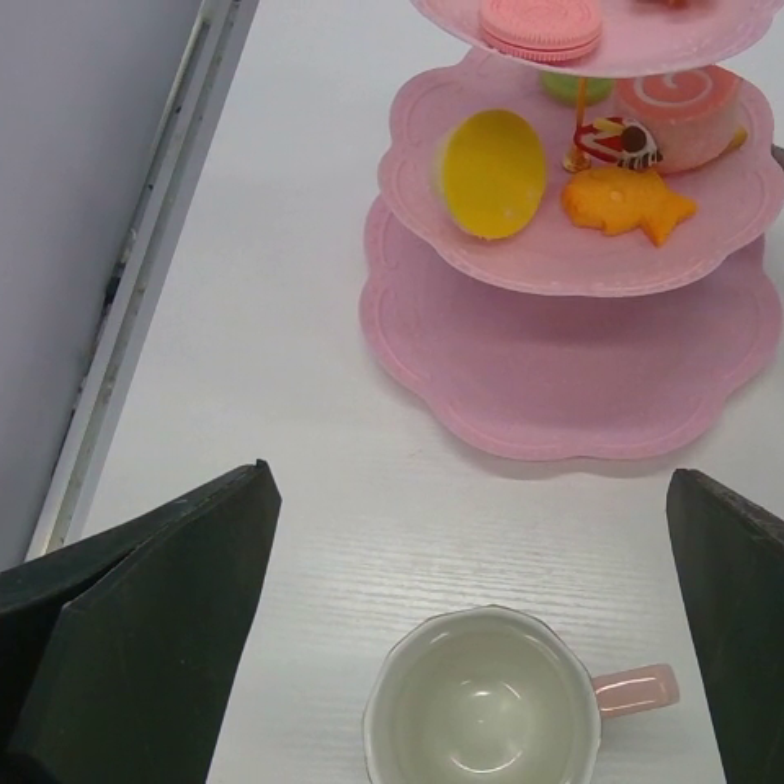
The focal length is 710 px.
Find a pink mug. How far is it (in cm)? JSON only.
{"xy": [489, 706], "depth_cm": 28.7}
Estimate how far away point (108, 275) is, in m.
0.504
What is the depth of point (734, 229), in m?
0.329
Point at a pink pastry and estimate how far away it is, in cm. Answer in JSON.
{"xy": [546, 31], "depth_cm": 24.3}
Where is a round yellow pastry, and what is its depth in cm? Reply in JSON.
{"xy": [489, 172], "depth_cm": 32.0}
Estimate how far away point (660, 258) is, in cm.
32.6
